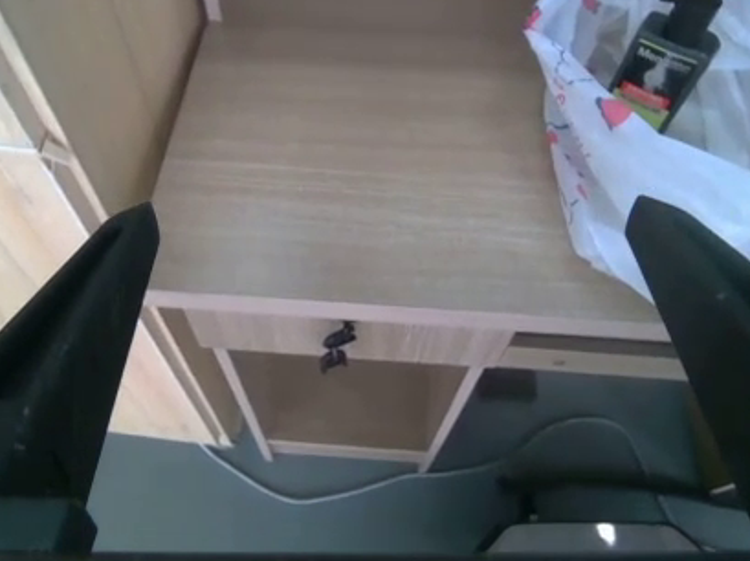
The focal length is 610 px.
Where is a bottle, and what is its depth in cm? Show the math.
Location: (673, 46)
Opposite edges: (639, 33), (703, 71)
Size in the image = sqrt((703 - 639)^2 + (71 - 33)^2) = 74 px
Physical size ≈ 5.9 cm
Distance from the camera = focal length * physical size / size in the image = 610 * 5.9 / 74 = 48.6 cm
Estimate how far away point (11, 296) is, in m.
0.609
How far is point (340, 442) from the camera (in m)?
0.988
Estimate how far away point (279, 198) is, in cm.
51.4
